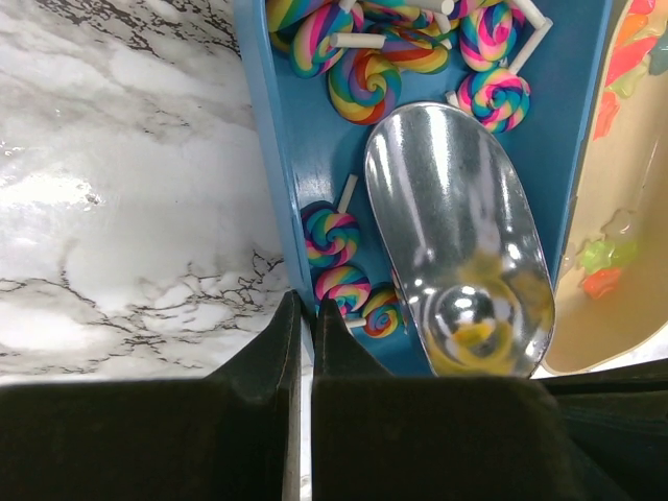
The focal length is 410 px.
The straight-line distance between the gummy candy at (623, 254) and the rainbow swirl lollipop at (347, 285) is 7 inches.
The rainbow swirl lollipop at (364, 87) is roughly 1 inch across.
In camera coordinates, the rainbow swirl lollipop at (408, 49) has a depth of 5 inches.
